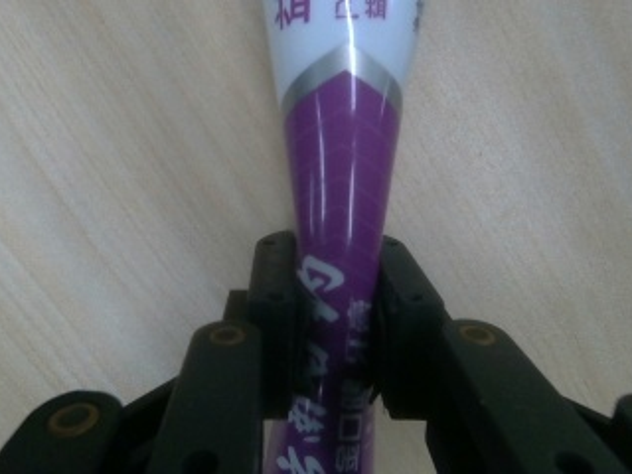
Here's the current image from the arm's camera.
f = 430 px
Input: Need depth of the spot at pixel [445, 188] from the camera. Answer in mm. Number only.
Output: 109
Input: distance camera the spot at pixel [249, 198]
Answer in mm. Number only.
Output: 108
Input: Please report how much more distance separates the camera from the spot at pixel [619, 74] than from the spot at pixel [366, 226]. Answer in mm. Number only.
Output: 28
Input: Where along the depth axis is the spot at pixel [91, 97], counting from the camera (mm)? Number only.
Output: 100
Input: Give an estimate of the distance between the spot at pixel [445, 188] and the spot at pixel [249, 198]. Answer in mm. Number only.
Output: 49
